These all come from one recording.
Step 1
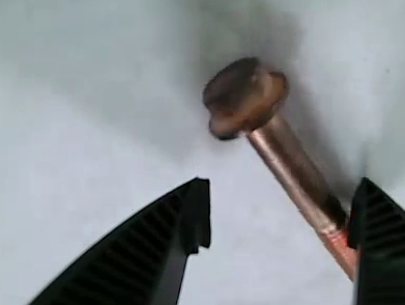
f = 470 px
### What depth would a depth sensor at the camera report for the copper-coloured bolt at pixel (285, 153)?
Maybe 4.5 inches.

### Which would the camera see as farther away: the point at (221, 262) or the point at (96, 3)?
Farther: the point at (221, 262)

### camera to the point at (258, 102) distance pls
It's roughly 4.1 inches from the lens.

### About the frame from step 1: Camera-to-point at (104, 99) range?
About 5.1 inches.

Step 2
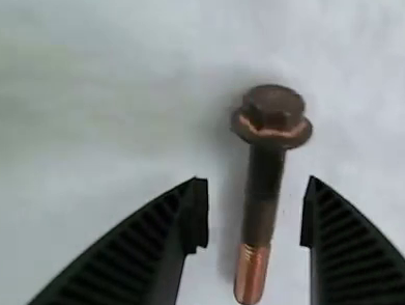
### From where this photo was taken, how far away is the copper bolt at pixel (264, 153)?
Somewhere near 4.9 inches.

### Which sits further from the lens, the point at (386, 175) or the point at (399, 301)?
My answer is the point at (386, 175).

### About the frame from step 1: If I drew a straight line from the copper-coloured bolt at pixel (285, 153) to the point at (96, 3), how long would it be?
2.3 inches or so.

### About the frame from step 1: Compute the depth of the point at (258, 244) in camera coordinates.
Depth: 5.7 inches.

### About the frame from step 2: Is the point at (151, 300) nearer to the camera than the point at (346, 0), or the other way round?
Going with the point at (151, 300).

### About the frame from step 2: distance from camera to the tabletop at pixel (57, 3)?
4.7 inches.

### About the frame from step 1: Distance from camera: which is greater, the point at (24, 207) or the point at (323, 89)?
Looks like the point at (24, 207).

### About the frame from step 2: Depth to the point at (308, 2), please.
Estimated at 4.5 inches.

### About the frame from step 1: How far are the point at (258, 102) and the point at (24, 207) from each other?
It comes to 3.8 inches.

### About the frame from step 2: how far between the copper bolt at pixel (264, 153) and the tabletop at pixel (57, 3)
Looks like 2.6 inches.

